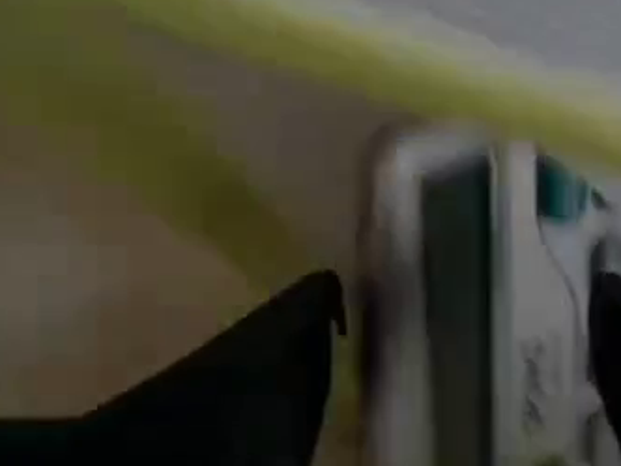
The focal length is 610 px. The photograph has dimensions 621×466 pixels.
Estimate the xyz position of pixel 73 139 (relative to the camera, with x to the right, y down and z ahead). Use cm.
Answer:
(-6.1, -2.5, 16.9)

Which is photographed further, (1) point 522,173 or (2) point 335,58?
(2) point 335,58

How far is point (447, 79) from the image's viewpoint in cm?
19.2

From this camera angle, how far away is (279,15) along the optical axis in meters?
0.185

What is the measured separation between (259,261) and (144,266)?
0.098ft

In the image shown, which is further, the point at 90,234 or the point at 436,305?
the point at 90,234

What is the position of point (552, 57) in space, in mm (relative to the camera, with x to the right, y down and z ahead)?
(84, -61, 199)

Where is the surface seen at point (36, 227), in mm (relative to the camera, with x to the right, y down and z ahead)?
(-68, -2, 164)

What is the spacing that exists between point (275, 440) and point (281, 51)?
0.441 feet

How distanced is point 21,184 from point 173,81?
47mm

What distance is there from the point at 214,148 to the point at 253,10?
1.76 inches

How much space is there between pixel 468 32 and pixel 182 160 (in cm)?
10.0

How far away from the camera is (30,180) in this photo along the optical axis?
165mm

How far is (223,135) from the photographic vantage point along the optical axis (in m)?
0.178

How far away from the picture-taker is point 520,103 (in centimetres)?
19.6

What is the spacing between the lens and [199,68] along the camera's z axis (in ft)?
0.587

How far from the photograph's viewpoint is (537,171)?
120 millimetres

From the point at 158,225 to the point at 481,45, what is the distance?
11.7 centimetres

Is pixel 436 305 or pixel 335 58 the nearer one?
pixel 436 305

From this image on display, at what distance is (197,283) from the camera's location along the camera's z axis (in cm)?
17.1

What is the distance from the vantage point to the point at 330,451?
6.26 inches
